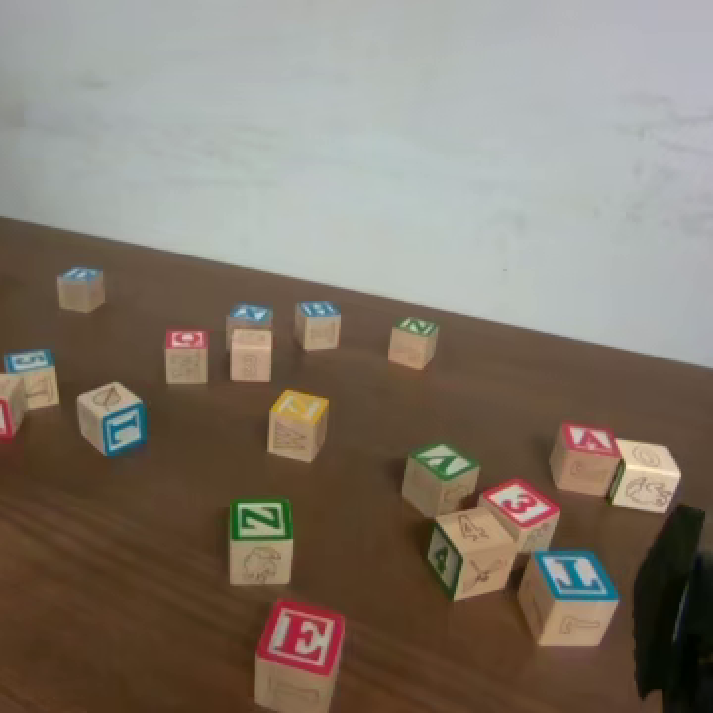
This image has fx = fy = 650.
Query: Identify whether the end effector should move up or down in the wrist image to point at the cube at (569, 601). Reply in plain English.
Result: Judging by the wrist camera, the tool tip reaches alignment with the cube at (569, 601) by moving down.
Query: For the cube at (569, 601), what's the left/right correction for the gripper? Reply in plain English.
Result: For the fingers to line up with the cube at (569, 601), the hand should shift 5.2 in to the right.
